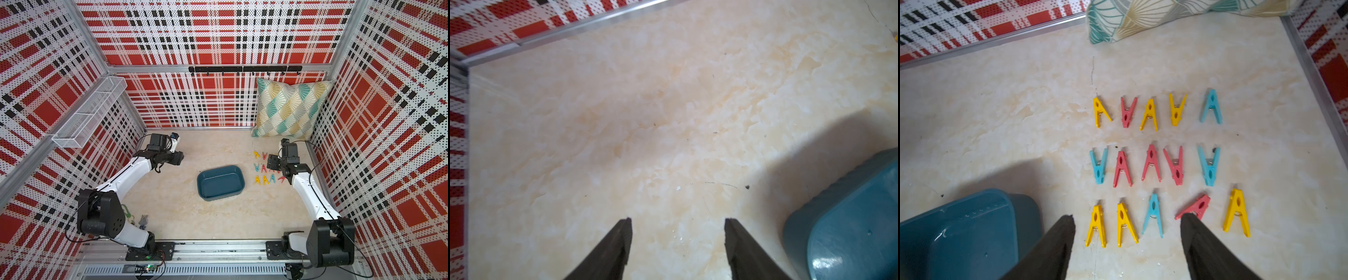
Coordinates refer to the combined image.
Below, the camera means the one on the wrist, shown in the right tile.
Input: Euclidean distance, fingertips → the dark teal box near column 960, row 232 (millimeters)?
Output: 378 millimeters.
Input: Euclidean distance, fingertips → the clothespins near column 1151, row 158 (millimeters)?
Output: 163 millimeters.
